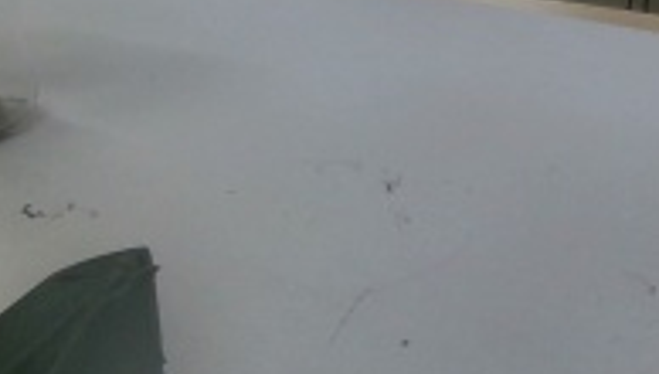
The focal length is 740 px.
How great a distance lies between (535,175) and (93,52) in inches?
10.42

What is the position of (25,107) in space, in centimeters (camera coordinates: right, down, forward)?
(-13.2, -3.4, 34.6)

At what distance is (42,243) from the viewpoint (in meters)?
0.26

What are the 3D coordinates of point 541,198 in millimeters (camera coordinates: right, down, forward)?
(77, 4, 260)

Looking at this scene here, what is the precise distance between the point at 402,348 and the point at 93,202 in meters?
0.14

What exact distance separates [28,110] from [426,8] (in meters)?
0.24

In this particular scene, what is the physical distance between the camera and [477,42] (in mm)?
405

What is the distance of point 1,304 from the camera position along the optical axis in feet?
0.76

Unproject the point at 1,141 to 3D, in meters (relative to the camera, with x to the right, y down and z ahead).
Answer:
(-0.139, -0.019, 0.337)

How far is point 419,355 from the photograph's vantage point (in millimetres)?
196

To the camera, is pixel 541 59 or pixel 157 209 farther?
pixel 541 59

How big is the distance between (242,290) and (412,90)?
16.3cm

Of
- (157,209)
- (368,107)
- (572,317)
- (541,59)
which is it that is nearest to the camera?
(572,317)

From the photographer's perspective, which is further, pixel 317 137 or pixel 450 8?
pixel 450 8

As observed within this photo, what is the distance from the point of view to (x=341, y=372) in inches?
7.63

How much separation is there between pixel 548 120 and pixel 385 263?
12.4 centimetres

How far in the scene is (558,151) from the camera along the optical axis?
0.29 meters

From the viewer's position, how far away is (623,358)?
0.612 feet

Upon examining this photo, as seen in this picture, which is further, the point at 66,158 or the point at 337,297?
the point at 66,158

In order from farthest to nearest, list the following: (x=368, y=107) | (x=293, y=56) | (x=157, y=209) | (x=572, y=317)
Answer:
(x=293, y=56)
(x=368, y=107)
(x=157, y=209)
(x=572, y=317)

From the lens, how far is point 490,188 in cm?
26.8

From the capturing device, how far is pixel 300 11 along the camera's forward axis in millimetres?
471

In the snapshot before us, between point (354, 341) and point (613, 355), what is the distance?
0.07 metres
